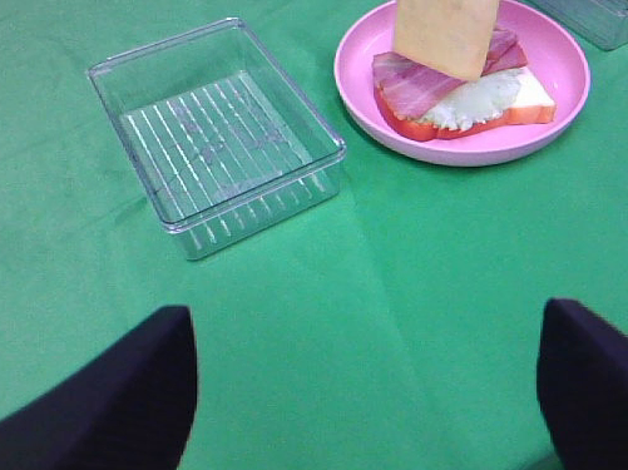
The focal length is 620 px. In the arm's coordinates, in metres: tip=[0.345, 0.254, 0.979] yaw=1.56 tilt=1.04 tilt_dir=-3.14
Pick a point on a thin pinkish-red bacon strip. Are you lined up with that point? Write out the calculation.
Thin pinkish-red bacon strip: at (410, 85)
Spot straight below the gripper: below the image
Offset right in the image ≈ 0.038 m
Offset up in the image ≈ 0.325 m
Image right, in the arm's axes = (cos(yaw), sin(yaw)) = (cos(1.56), sin(1.56)) = (0.011, 1.000)
Image up, in the arm's axes = (-sin(yaw), cos(yaw)) = (-1.000, 0.011)
Move = offset right × image right + offset up × image up = 0.038 × (0.011, 1.000) + 0.325 × (-1.000, 0.011) = (-0.325, 0.042) m
Target = tip + move = (0.345, 0.254) + (-0.325, 0.042) = (0.020, 0.296) m
Length of the move = √((-0.325)² + 0.042²) = 0.328 m
Lined up (within 0.02 m)? 0.328 ≥ 0.02, so no
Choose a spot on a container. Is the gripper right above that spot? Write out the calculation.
Container: at (232, 151)
Spot straight below the gripper: below the image
Offset right in the image ≈ -0.105 m
Offset up in the image ≈ 0.281 m
Image right, in the arm's axes = (cos(yaw), sin(yaw)) = (cos(1.56), sin(1.56)) = (0.011, 1.000)
Image up, in the arm's axes = (-sin(yaw), cos(yaw)) = (-1.000, 0.011)
Move = offset right × image right + offset up × image up = -0.105 × (0.011, 1.000) + 0.281 × (-1.000, 0.011) = (-0.282, -0.102) m
Target = tip + move = (0.345, 0.254) + (-0.282, -0.102) = (0.063, 0.152) m
Length of the move = √((-0.282)² + (-0.102)²) = 0.300 m
Lined up (within 0.02 m)? 0.300 ≥ 0.02, so no
